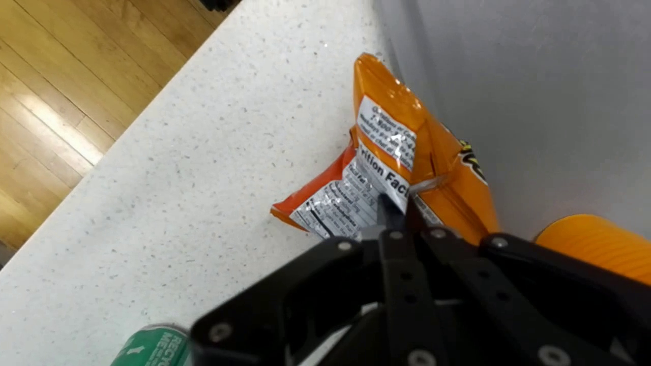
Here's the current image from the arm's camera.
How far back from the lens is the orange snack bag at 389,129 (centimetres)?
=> 15.1 centimetres, roughly.
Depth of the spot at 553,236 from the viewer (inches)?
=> 9.2 inches or so.
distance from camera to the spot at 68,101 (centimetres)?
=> That's 113.2 centimetres.
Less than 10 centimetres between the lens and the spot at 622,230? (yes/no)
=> No.
